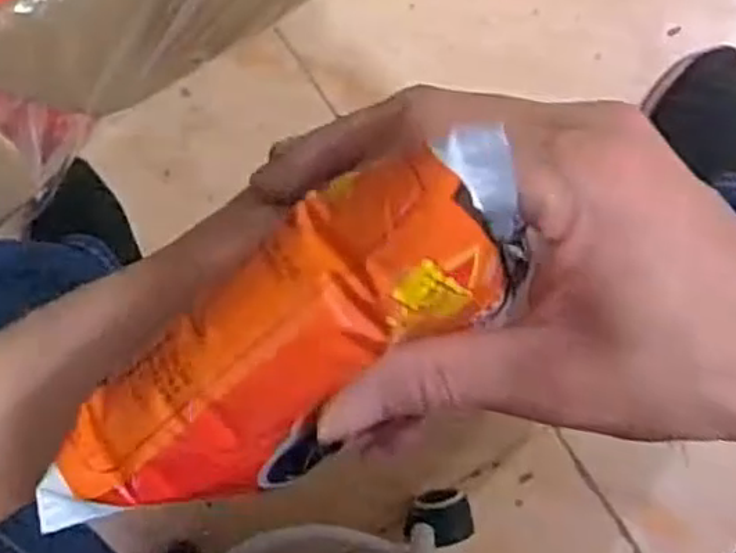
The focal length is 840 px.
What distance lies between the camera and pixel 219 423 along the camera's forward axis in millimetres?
203

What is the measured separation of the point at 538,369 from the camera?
227mm

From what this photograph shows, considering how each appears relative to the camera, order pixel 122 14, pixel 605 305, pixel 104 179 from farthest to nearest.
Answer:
pixel 104 179, pixel 122 14, pixel 605 305

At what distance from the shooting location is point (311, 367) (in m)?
0.205

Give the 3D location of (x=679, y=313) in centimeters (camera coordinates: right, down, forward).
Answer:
(7.5, 0.9, 21.5)

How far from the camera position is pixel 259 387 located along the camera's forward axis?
0.658 ft

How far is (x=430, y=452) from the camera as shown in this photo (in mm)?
846

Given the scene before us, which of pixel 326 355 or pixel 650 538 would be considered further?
pixel 650 538

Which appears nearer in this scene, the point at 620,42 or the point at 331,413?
the point at 331,413

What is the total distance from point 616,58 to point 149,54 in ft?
1.607

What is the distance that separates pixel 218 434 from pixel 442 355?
6.3 centimetres

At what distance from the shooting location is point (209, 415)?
202mm

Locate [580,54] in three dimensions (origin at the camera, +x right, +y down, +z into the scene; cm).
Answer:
(19.5, -20.7, 81.4)

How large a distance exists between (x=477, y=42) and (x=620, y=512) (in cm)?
46.5

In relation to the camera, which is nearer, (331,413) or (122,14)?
(331,413)

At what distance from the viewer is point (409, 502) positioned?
33.20 inches

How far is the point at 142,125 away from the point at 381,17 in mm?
251

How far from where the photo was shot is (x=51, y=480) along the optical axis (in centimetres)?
19.9

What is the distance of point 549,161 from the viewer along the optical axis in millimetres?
210

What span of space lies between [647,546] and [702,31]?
1.579 ft

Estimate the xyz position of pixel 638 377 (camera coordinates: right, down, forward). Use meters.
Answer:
(0.068, 0.026, 0.223)

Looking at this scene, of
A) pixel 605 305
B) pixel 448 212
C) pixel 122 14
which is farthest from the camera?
pixel 122 14

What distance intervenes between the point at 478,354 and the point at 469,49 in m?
0.645
